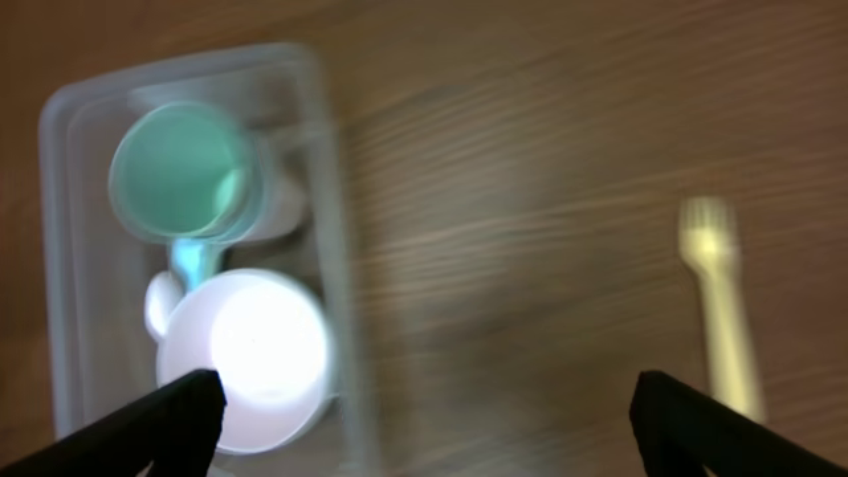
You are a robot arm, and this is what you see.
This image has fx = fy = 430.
If the gripper must move toward the white cup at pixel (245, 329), should it shift left or right in this view?
Left
If the gripper pulled the white cup sideways toward itself, which way would the white cup slide, left or right, from the camera's view?
Right
